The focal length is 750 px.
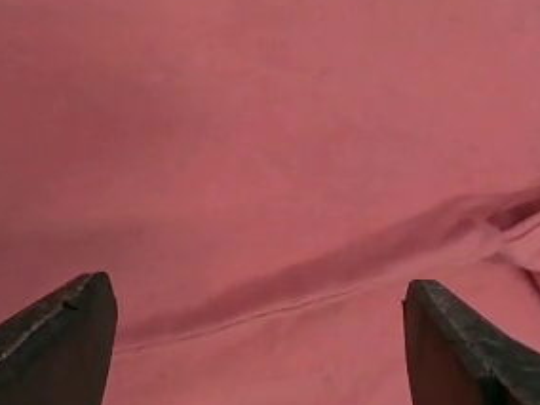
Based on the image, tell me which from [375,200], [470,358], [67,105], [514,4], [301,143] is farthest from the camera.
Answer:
[514,4]

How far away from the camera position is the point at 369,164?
0.24m

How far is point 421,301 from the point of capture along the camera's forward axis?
0.13 meters

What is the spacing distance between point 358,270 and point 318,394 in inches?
1.69

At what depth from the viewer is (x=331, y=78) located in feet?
0.73

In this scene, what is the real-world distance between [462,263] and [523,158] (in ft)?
0.15

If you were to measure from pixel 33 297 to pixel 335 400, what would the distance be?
0.11m

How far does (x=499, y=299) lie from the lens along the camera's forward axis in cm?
29.0

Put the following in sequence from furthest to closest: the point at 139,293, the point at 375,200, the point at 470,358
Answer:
the point at 375,200
the point at 139,293
the point at 470,358

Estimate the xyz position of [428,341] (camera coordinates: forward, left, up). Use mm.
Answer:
(122, -26, -23)

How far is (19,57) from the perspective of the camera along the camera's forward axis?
6.64 inches

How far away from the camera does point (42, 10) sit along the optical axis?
170 mm

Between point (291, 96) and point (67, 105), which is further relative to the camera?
point (291, 96)

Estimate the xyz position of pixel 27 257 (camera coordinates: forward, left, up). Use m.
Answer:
(0.178, 0.058, -0.013)

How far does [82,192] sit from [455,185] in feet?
0.45

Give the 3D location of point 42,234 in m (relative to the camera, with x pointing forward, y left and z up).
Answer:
(0.179, 0.054, -0.008)

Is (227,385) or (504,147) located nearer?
(227,385)

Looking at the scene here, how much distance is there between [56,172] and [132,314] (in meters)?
0.04

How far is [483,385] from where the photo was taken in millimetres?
90

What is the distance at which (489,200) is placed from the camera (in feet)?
0.90

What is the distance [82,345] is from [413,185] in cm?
14.7

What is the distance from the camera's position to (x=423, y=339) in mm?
129
